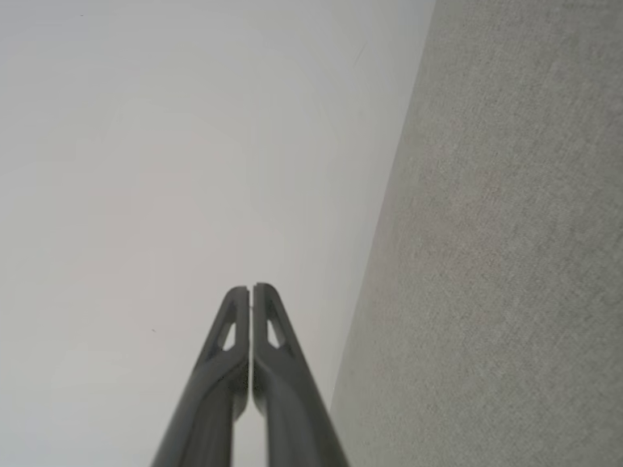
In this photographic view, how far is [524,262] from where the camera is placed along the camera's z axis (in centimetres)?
21.5

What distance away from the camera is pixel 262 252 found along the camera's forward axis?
23.67 inches

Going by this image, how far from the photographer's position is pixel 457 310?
26.8cm

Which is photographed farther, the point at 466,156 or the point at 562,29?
the point at 466,156

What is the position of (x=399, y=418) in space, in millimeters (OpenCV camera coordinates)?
(70, 151, 344)

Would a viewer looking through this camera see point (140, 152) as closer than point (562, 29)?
No

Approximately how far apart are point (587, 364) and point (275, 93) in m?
0.435

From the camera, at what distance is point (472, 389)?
251mm

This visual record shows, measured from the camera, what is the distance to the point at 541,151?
20.7 cm

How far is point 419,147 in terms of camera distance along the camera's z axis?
33.8 centimetres

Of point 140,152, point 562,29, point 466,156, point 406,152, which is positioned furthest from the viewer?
point 140,152

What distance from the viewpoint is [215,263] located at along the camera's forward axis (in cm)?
59.7

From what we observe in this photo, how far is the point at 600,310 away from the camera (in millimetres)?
175

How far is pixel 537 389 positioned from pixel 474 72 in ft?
0.604

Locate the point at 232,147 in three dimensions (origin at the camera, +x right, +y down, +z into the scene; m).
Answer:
(-0.105, -0.116, 0.527)

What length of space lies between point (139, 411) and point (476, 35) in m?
0.784

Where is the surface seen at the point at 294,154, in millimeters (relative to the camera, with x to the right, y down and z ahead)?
(-24, -107, 545)

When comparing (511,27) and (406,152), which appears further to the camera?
(406,152)

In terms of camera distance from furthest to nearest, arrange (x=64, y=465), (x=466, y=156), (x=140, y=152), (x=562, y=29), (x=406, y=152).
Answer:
1. (x=64, y=465)
2. (x=140, y=152)
3. (x=406, y=152)
4. (x=466, y=156)
5. (x=562, y=29)

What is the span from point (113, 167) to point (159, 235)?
4.57 inches

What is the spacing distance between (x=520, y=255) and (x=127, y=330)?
59.9cm

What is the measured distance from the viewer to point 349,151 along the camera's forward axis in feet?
1.827

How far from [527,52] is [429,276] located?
5.99 inches
